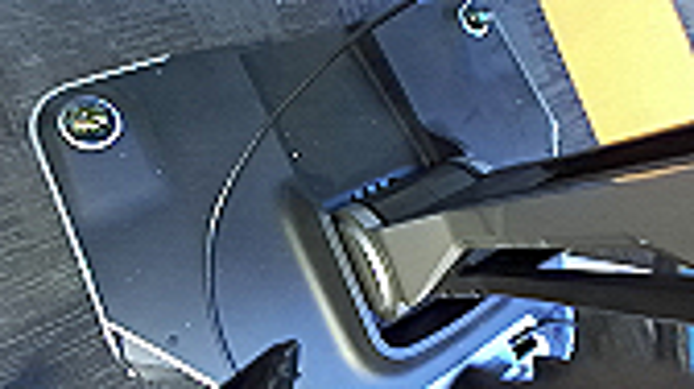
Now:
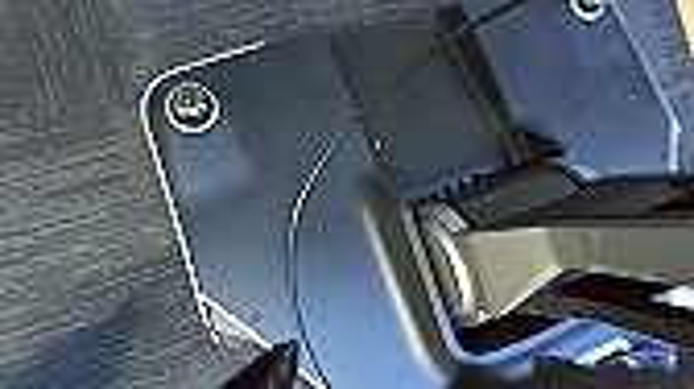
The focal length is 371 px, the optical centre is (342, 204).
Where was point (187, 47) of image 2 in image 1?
[88, 63]
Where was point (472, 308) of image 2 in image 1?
[391, 301]
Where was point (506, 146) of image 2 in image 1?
[415, 150]
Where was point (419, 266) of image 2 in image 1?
[340, 268]
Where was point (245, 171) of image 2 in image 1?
[155, 187]
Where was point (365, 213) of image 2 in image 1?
[285, 221]
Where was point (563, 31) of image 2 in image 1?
[456, 45]
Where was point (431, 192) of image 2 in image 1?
[349, 196]
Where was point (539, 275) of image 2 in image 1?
[443, 258]
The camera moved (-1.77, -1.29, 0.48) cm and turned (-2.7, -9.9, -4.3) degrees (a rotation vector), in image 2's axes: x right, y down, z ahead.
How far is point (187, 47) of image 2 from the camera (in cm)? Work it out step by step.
Same point in image 1: (88, 63)
Lens distortion: small
Corrected for the turn = (88, 63) rotated by (2.7, 9.9, 4.3) degrees = (180, 42)
Shift in x = 180 - 187 = -7 px, too small to triangulate
Depth ≈ 68.7 cm
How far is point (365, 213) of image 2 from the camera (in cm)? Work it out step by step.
Same point in image 1: (285, 221)
Lens distortion: small
Corrected for the turn = (285, 221) rotated by (2.7, 9.9, 4.3) degrees = (349, 202)
Shift in x = 349 - 365 = -16 px
Pixels from centre = 349 - 342 = 7 px
Depth = (focal length × move right - pixels from centre × move ahead) / shift = (371 × (-1.77) - 7 × 0.48) / (-16) = (-656.67 - 3.36) / (-16) = -660.03 / (-16) = 41.3 cm
